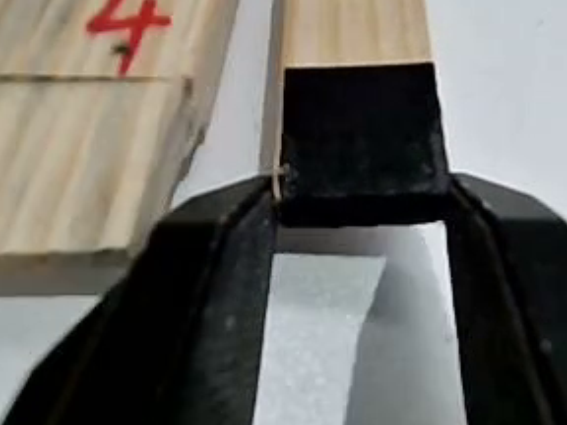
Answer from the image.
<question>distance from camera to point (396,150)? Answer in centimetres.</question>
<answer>10.1 cm, roughly.</answer>
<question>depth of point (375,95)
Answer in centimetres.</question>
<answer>10.7 cm from the camera.</answer>
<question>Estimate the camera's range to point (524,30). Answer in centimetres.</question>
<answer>About 13.3 cm.</answer>
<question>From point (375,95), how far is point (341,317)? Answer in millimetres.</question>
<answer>I'd say 40 mm.</answer>
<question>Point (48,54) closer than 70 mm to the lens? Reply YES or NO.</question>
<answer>NO</answer>
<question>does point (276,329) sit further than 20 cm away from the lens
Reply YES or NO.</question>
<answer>NO</answer>
